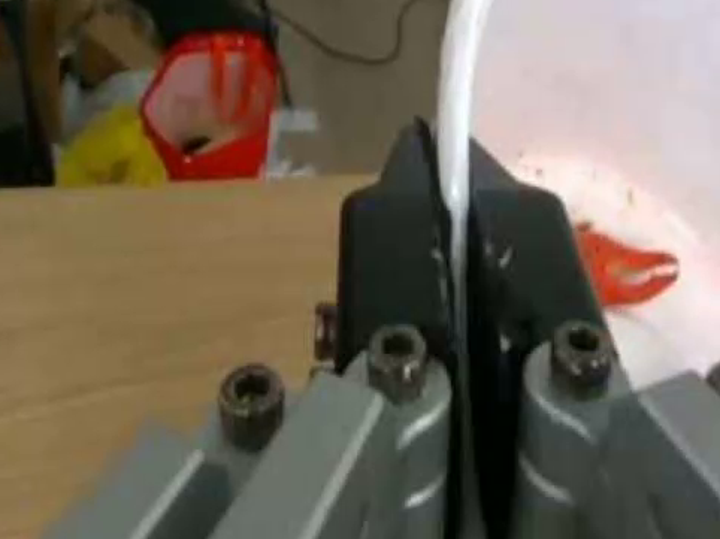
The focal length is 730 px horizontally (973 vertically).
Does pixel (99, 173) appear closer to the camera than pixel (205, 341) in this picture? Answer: Nope.
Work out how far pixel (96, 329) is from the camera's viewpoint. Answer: It's about 52.6 cm away.
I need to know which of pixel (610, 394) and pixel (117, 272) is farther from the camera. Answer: Pixel (117, 272) is the more distant one.
